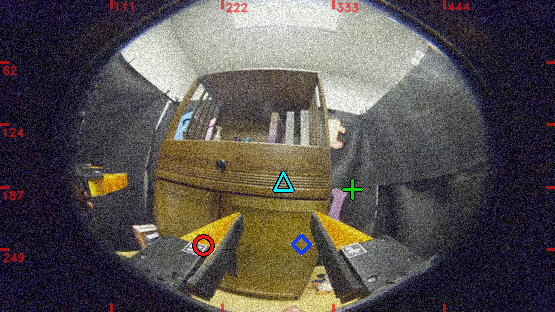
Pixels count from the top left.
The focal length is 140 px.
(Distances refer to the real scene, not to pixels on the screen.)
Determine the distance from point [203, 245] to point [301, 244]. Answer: 315 mm.
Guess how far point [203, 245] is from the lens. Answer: 64 mm.
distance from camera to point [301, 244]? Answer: 293 mm.
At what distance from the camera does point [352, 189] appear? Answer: 886 mm.
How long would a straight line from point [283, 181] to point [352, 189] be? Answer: 787 mm.
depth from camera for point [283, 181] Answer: 332 mm.
